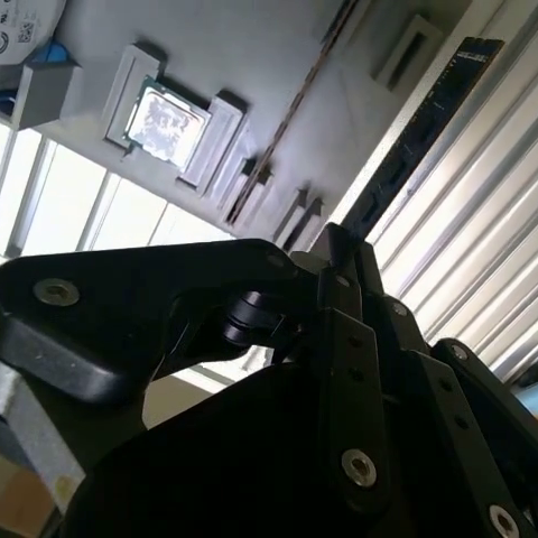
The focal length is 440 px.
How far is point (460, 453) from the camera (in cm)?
7.1
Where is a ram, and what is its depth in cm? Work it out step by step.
Pixel: (424, 124)
Opposite edges: (351, 230), (485, 39)
Size in pixels = √((485 - 351)² + (230 - 39)²) = 233 px
True size ≈ 7.2 cm
Distance = focal length × true size / size in pixels = 440 × 7.2 / 233 = 13.6 cm
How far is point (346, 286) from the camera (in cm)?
11.5
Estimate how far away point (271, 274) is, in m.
0.105
